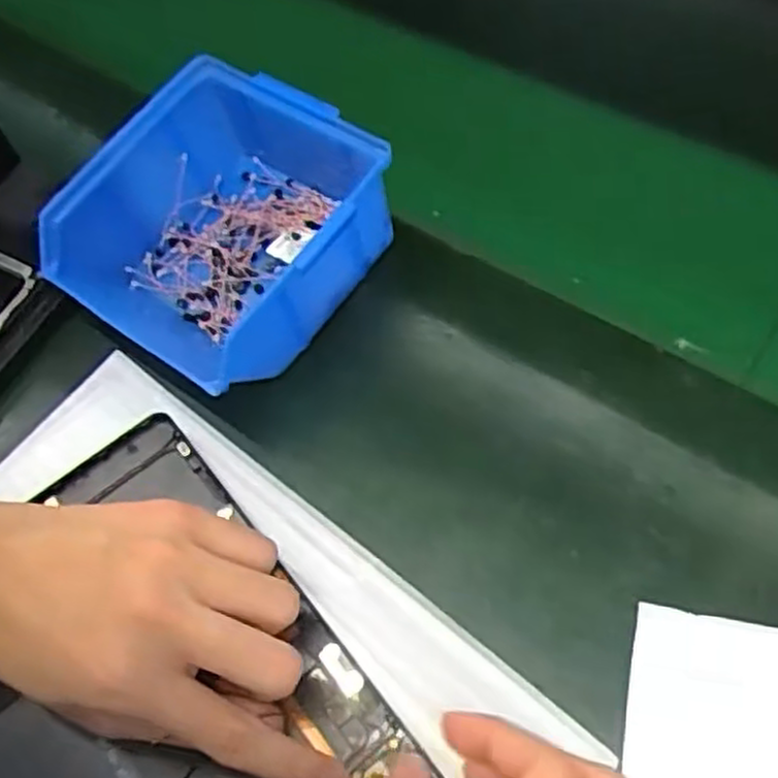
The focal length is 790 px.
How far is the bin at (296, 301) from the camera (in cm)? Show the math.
Endpoints: (314, 97), (137, 344)
Actual span ≈ 14.6 cm
Span in pixels = √((314 - 137)² + (344 - 97)²) = 304 px
Distance from the camera = focal length × actual span / span in pixels = 790 × 14.6 / 304 = 37.9 cm
